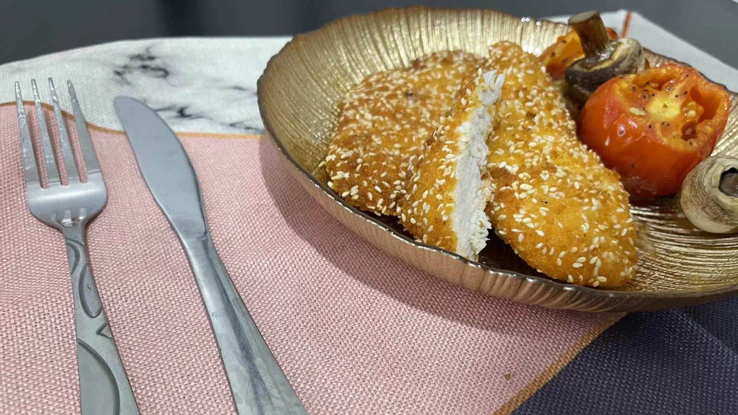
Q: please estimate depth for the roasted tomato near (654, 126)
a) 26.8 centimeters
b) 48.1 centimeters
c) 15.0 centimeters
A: a)
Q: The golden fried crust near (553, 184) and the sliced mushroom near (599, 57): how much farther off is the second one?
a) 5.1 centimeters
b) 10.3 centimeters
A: a)
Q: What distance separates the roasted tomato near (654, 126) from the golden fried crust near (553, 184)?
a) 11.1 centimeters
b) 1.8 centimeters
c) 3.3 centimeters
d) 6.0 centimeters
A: d)
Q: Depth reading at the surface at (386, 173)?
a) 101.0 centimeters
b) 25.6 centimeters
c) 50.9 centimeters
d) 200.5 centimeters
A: b)
